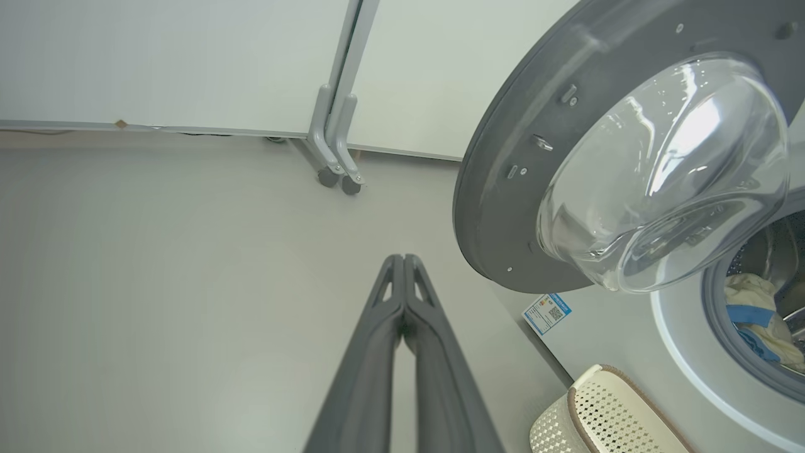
Prompt: Do you know how wide the blue-edged label sticker at 549,310 is (millimeters)?
Response: 71 mm or so.

Prompt: I want the one farther from the camera, the basket or the washing machine.
Response: the basket

Prompt: Depth to the blue-edged label sticker at 549,310, please. Use millimeters.
Response: The camera is 748 mm from the blue-edged label sticker at 549,310.

